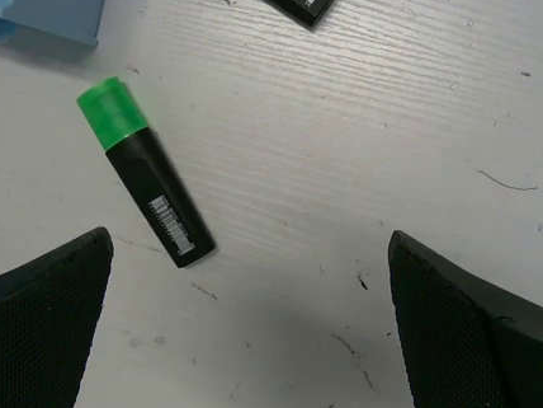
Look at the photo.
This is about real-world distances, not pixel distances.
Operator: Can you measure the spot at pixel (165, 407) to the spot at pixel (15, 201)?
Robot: 14.7 cm
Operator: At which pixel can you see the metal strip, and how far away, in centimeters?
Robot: I don't see any metal strip in this image.
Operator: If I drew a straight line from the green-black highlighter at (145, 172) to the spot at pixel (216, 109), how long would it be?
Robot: 4.9 cm
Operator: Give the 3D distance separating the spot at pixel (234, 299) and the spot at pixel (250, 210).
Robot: 5.0 cm
